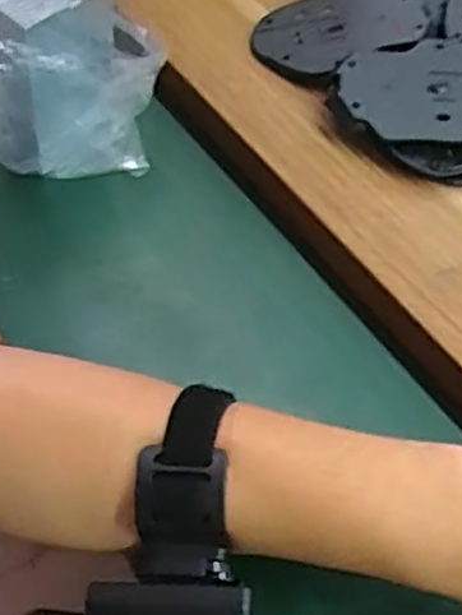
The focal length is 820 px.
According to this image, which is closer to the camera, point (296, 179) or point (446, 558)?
point (446, 558)

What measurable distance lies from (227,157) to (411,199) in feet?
0.364

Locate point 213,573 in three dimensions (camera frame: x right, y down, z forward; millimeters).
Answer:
(-7, 106, 327)

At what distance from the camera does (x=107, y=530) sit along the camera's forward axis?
1.081 ft

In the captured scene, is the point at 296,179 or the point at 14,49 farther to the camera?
the point at 296,179

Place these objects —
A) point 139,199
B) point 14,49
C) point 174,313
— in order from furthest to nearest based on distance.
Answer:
1. point 139,199
2. point 174,313
3. point 14,49

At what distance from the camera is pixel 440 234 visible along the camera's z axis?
1.504ft

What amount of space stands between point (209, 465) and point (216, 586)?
4.7 centimetres

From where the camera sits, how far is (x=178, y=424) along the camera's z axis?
331 millimetres

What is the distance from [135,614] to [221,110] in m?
0.299

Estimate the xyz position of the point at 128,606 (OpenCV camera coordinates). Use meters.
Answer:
(-0.041, 0.117, 0.322)

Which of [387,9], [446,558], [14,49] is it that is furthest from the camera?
[387,9]

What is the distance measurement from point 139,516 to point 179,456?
28 mm

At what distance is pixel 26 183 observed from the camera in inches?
18.58

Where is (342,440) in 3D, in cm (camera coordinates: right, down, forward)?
(4.4, 5.2, 32.6)

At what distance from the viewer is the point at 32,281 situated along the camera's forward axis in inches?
17.04

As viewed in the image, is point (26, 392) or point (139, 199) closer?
point (26, 392)

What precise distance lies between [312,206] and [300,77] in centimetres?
10.1

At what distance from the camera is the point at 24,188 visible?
472mm

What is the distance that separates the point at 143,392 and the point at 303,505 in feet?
0.275

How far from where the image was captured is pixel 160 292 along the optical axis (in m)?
0.441

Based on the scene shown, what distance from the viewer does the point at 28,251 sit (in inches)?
17.56

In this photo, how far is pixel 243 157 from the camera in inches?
19.33
